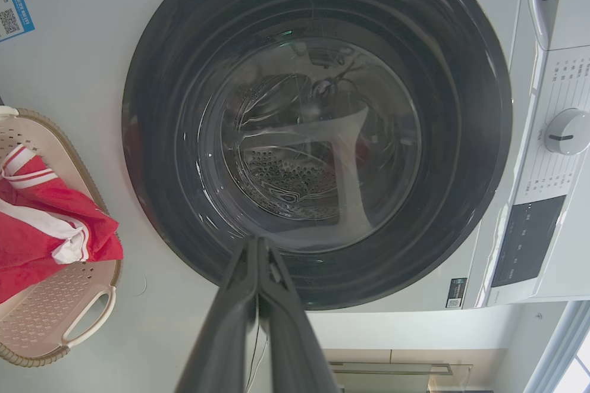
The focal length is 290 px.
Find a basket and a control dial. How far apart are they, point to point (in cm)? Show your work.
Basket: at (29, 345), depth ≈ 36.9 cm
Control dial: at (571, 131), depth ≈ 30.8 cm
Offset in the image plane ≈ 70.1 cm
Depth offset = 36.9 − 30.8 = 6.1 cm
Distance = √(offset in the image plane² + depth offset²) = √(70.1² + 6.1²) = 70.4 cm
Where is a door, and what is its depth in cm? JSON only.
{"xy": [317, 143], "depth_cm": 41.7}
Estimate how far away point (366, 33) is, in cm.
31.6
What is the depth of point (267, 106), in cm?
40.0
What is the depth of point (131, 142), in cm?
36.4
